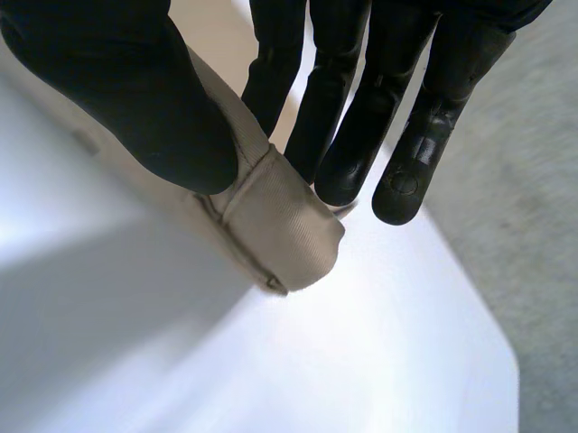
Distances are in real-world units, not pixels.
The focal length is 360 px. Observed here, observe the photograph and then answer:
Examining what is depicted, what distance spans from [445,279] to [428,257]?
0.052 metres

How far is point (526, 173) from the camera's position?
23.58 inches

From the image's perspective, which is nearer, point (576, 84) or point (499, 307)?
point (576, 84)

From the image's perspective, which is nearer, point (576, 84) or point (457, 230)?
point (576, 84)

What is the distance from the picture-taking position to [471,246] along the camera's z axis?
67.6 centimetres

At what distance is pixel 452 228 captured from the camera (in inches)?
27.06

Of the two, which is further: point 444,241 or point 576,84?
point 444,241

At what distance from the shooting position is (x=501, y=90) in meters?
0.588

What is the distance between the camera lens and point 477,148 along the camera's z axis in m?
0.629

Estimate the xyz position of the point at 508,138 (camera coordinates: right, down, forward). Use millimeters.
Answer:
(379, -128, 600)

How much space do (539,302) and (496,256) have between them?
0.107 m

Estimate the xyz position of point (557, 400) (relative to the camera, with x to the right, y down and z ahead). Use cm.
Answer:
(50.9, 35.2, 66.1)

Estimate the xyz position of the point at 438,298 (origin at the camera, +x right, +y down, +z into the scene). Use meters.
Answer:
(0.258, 0.143, 0.600)

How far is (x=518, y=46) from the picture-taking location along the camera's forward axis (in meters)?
0.562

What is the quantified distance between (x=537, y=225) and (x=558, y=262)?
0.072m

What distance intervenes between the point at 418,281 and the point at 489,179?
0.230 meters

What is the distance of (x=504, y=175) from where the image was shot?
617mm

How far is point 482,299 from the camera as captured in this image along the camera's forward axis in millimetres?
687

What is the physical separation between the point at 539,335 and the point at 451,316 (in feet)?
0.666

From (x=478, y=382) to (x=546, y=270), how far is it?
23.5 centimetres

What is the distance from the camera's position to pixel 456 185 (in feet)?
2.178
